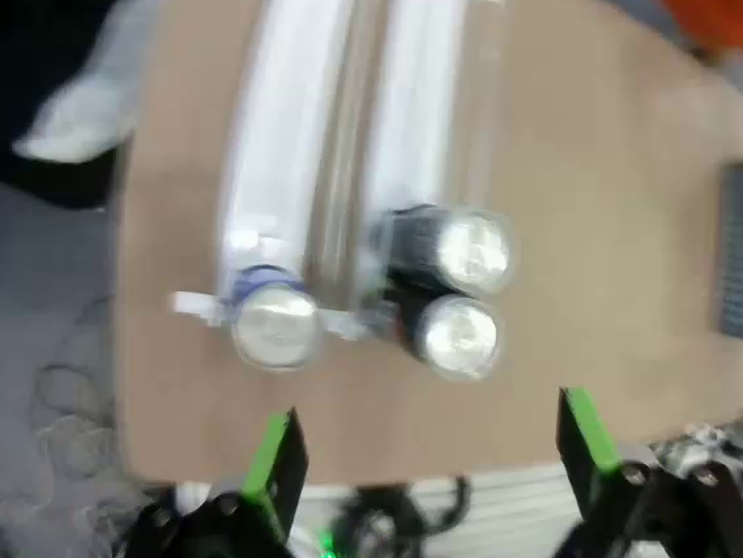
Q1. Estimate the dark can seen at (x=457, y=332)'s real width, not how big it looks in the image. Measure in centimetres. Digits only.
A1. 4.9

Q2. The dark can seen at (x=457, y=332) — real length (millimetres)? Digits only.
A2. 75

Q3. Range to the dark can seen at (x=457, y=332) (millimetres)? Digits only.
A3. 300

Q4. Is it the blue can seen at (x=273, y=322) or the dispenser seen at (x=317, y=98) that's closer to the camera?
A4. blue can

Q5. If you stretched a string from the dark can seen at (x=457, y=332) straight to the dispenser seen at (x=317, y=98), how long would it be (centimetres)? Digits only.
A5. 23.6

